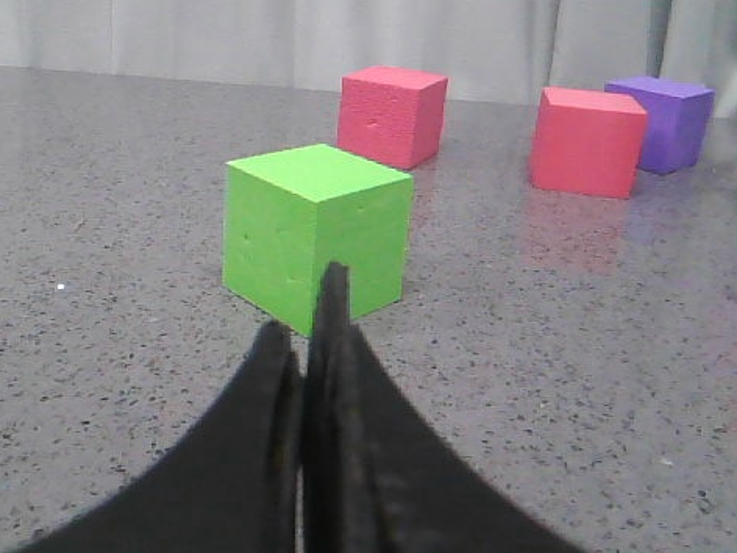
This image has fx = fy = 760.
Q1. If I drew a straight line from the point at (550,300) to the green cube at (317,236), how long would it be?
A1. around 133 millimeters

